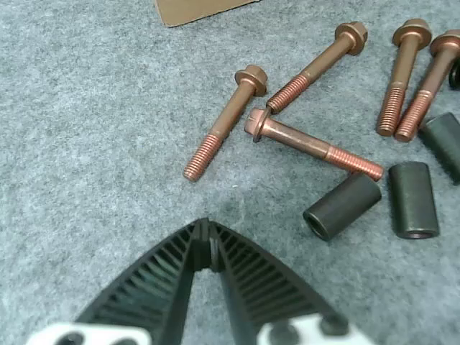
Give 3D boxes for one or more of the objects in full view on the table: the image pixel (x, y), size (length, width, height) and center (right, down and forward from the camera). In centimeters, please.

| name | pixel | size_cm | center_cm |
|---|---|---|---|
| black metal sleeve | [413, 205] | [3.5, 1.7, 1.6] | [8.6, 1.5, 15.7] |
| black metal sleeve | [340, 207] | [3.5, 1.7, 1.6] | [5.3, 1.7, 15.8] |

